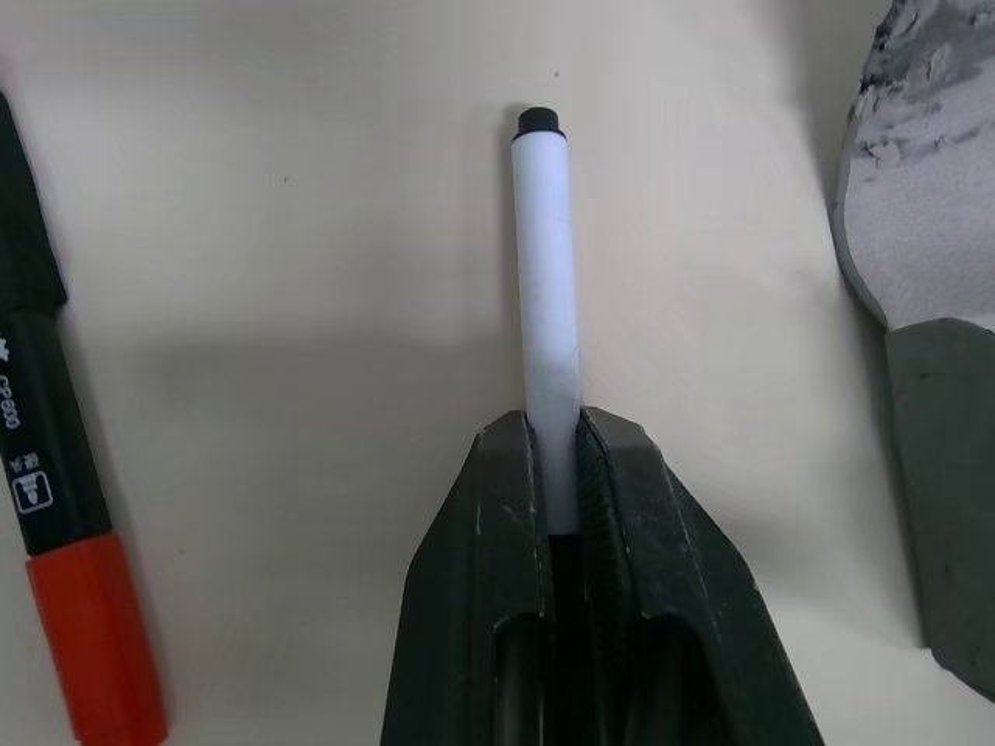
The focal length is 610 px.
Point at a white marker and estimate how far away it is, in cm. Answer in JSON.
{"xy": [540, 163], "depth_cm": 9.8}
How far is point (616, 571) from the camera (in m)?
0.06
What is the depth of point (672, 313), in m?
0.11
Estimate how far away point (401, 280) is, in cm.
10.6
